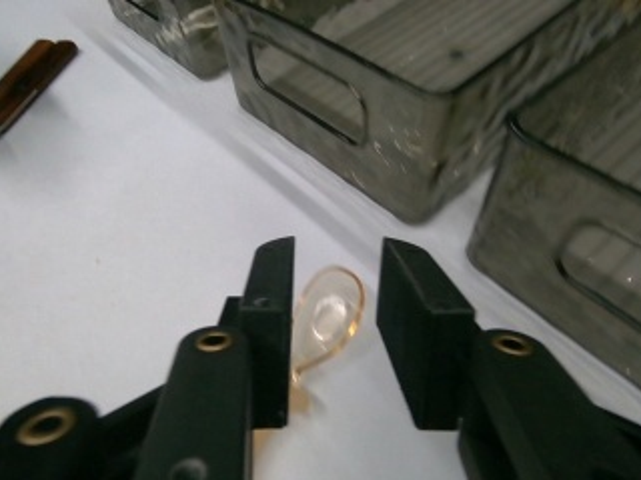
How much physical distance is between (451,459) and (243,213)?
0.14m

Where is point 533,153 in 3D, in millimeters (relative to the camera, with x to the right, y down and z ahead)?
(65, -27, 137)

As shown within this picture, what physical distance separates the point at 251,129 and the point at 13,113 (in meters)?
0.17

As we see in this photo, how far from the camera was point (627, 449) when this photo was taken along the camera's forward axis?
0.05 metres

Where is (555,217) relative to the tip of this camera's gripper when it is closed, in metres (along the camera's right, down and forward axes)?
(0.074, -0.016, 0.033)

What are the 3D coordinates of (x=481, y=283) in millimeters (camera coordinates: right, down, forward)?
(70, 19, 193)

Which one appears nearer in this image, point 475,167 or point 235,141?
point 475,167

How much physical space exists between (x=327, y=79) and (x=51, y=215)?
17.2 centimetres

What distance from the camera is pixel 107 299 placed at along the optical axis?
0.664 feet

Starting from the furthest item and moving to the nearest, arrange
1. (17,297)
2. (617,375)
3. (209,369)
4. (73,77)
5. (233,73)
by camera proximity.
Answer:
(73,77), (233,73), (17,297), (617,375), (209,369)

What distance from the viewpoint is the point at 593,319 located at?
0.524ft

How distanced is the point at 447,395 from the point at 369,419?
3.90 inches

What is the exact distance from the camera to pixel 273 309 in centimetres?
7.2

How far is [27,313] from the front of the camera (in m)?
0.20

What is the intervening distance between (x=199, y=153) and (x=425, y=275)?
205mm

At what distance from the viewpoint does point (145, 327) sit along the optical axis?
0.630ft

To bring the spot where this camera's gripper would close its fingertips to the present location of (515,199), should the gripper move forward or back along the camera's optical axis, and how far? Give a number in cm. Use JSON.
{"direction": "forward", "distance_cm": 4.2}

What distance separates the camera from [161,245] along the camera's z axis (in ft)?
0.72

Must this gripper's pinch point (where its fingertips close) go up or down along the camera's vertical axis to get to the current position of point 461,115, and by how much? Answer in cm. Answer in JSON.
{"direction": "up", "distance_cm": 5.5}

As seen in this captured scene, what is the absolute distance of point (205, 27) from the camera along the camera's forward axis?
271mm

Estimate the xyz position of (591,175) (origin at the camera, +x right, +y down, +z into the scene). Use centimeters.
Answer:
(7.6, -1.8, 12.7)

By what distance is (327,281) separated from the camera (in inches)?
7.85

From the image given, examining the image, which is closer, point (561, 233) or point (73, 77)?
point (561, 233)

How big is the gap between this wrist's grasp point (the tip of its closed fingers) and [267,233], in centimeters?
10.9

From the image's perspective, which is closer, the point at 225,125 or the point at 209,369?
the point at 209,369

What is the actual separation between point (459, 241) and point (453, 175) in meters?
0.03

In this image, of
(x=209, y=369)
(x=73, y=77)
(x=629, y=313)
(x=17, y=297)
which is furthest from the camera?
(x=73, y=77)
